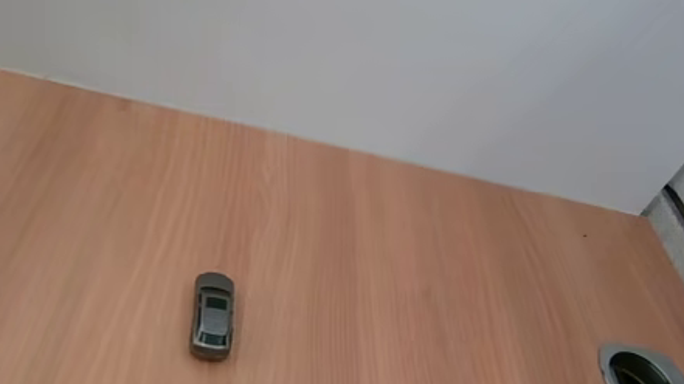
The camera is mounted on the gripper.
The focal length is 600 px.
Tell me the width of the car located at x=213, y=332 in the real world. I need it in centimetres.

2.4

